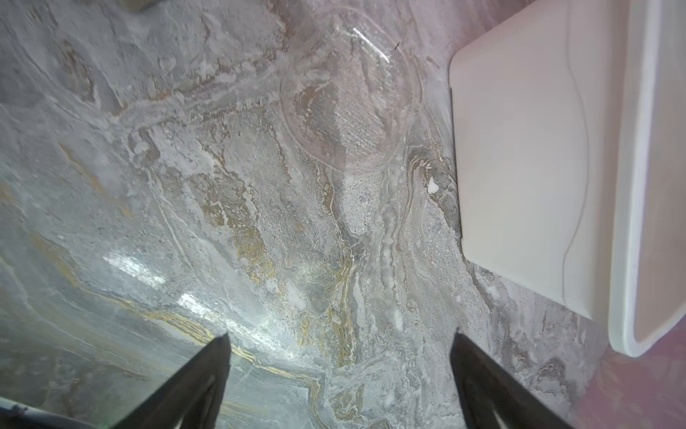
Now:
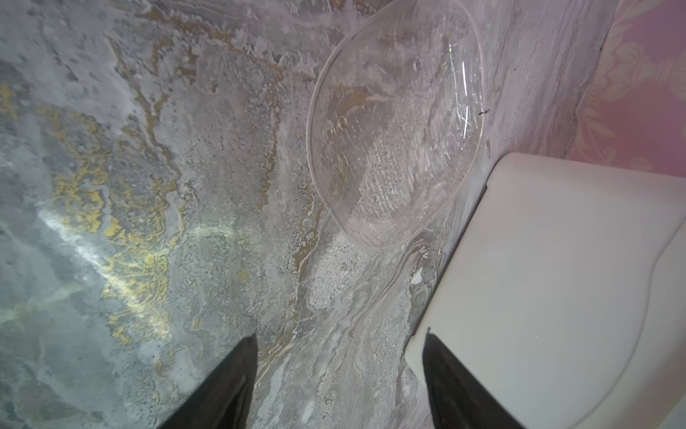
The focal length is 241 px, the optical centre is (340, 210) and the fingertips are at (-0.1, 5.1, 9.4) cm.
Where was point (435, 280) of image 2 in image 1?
[452, 182]
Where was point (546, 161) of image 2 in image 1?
[479, 40]
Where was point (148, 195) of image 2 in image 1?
[235, 198]
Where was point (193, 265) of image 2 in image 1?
[270, 227]
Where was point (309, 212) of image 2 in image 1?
[318, 172]
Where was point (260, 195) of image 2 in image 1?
[285, 175]
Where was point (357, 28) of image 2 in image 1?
[288, 60]
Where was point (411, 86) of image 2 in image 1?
[339, 65]
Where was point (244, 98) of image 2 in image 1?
[254, 130]
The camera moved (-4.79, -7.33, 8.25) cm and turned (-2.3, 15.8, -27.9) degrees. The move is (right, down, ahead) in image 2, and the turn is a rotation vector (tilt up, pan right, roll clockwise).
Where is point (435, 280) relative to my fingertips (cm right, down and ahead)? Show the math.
Match in image 1: (452, 182)
Lens distortion: small, but non-square pixels can throw off triangulation
Estimated depth ≈ 29.2 cm
Right of the camera ≈ 11.5 cm
Down from the camera ≈ 7.9 cm
Offset = (right, down, depth) - fingertips = (11.5, 7.9, 29.2) - (-0.1, 5.1, 9.4) = (11.6, 2.8, 19.8) cm
Is that point where the fingertips would close? no
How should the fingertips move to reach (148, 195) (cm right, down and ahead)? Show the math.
Match in image 1: (235, 198)
Lens distortion: small
Without the rotation = (235, 198) rotated by (2.3, -15.8, 27.9) degrees = (170, 111)
Disparity in y = 111 - 195 = -84 px
Pixels from centre = 111 - 210 = -99 px
Depth = (focal length * move down - pixels from centre * move ahead) / disparity = (241 * (-7.33) - (-99) * 8.25) / (-84) = (-1766.53 - (-816.75)) / (-84) = -949.78 / (-84) = 11.3 cm
Right of the camera = (x - centre x) * depth / focal length = (148 - 340) * 11.3 / 241 = -9.0 cm
Down from the camera = (y - centre y) * depth / focal length = (195 - 210) * 11.3 / 241 = -0.7 cm
Offset = (right, down, depth) - fingertips = (-9.0, -0.7, 11.3) - (-0.1, 5.1, 9.4) = (-8.9, -5.8, 1.9) cm
Is that point where the fingertips would close? no
